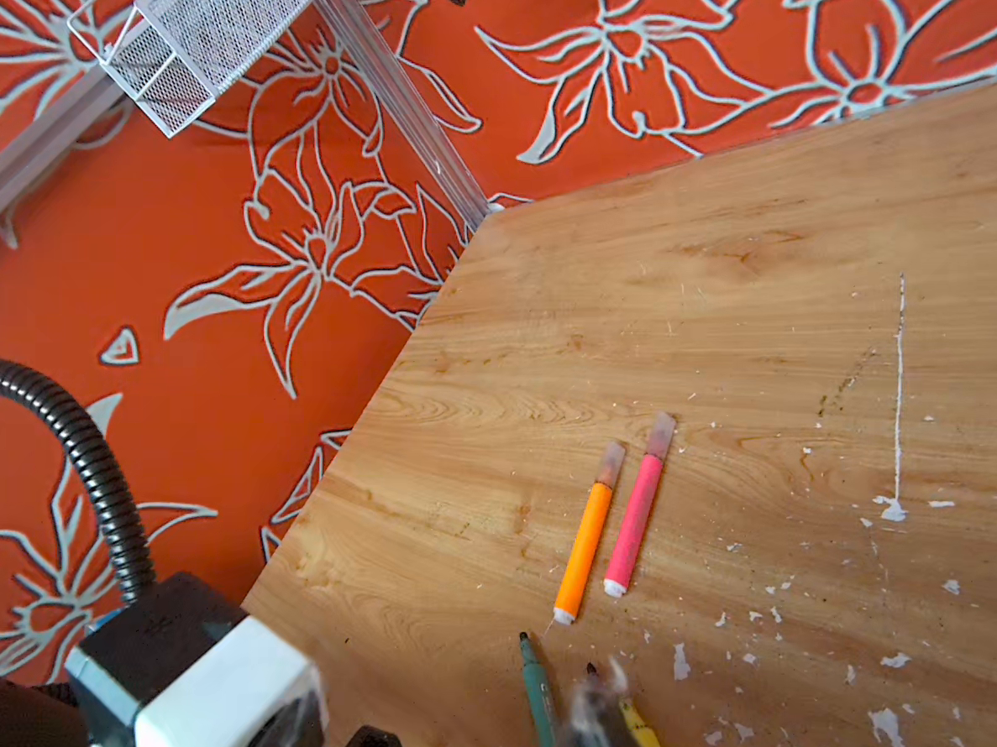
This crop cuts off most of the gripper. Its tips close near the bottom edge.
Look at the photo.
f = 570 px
**Based on this wrist cam shot, is the pink-red pen seen at [619, 575] left of where the TCP is now? (yes/no)**
no

**Compute the distance between the fingertips and the green pen seen at [535, 676]. A rough figure will do.**
30 centimetres

**Tell me the sideways offset of the orange pen seen at [591, 526] relative to the end effector. A rough figure will do.**
right by 11 centimetres

**Project the fingertip-to-pink-red pen seen at [619, 575] vector onto the approach axis: how long is it? A rough figure will do.**
22 centimetres

**How far forward along the tool axis does the orange pen seen at [591, 526] sit relative to the gripper's fingertips? A rough figure will do.**
26 centimetres

